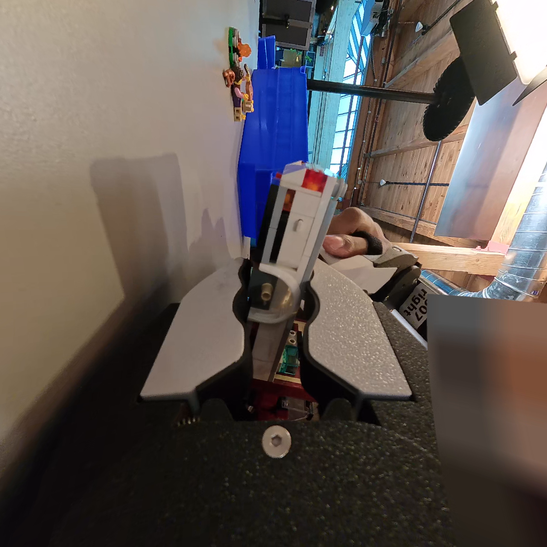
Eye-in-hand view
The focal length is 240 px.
Is distance camera to the point at (234, 155) smaller than 20 centimeters? -> No
What is the distance between the camera and the point at (123, 368)? Answer in a sentence. -> From the lens, the point at (123, 368) is about 6.9 centimeters away.
In the actual world, the point at (379, 33) is how far from the point at (234, 155)? Answer in a sentence. -> In the real scene, the point at (379, 33) and the point at (234, 155) are separated by 699.1 centimeters, point to point.
Kindly provide the distance between the point at (372, 11) and the point at (123, 368). Answer in a sentence. -> The point at (123, 368) lies at a distance from the point at (372, 11) of about 693.7 centimeters.
The point at (379, 33): more than 210 centimeters from the lens or not? -> Yes
